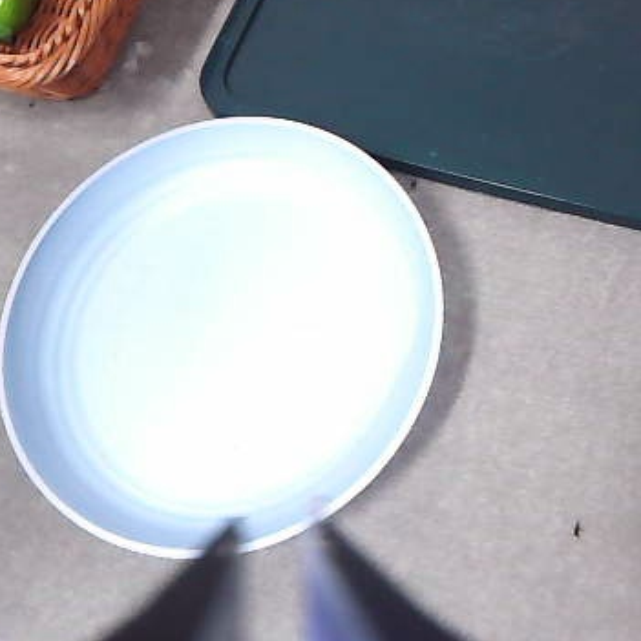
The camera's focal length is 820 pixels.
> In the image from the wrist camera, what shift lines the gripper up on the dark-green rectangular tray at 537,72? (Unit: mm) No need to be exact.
Right by 116 millimetres, then up by 66 millimetres
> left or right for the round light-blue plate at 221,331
Left
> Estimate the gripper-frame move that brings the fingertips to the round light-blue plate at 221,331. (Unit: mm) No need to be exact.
Left by 26 millimetres, then down by 44 millimetres, then forward by 256 millimetres
